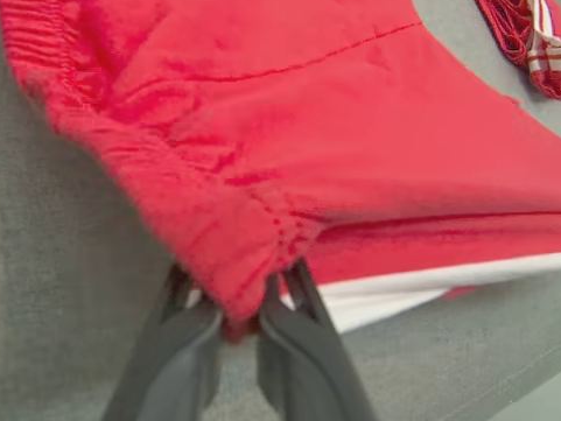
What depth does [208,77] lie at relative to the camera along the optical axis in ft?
0.624

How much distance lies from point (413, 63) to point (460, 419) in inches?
6.82

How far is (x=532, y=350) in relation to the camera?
1.097ft

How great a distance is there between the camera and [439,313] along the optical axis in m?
0.272

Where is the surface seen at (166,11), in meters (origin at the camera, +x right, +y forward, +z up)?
(-0.039, 0.192, 0.070)

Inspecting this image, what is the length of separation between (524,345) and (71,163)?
272mm

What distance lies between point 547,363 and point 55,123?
0.319 meters

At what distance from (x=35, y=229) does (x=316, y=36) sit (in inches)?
5.96

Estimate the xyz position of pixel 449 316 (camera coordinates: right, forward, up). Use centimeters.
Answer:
(8.0, 27.7, -4.9)

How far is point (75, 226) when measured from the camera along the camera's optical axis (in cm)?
16.0

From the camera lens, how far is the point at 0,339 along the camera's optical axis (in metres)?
0.138

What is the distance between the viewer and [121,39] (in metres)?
0.177

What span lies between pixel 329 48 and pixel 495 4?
10.83 inches

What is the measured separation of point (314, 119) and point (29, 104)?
0.323 ft

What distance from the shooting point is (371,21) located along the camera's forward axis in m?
0.287

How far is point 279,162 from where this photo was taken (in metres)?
0.177

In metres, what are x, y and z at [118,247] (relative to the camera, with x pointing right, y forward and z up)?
(-0.048, 0.167, -0.011)

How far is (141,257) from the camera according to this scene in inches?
6.75
